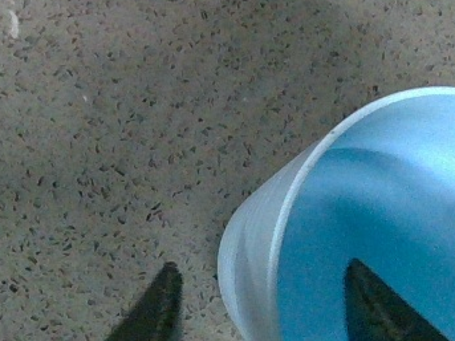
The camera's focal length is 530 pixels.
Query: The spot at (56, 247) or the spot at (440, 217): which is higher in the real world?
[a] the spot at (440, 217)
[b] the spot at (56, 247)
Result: [a]
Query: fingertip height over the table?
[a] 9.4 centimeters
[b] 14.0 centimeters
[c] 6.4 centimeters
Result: [c]
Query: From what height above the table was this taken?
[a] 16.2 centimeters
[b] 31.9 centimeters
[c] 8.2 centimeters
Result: [a]
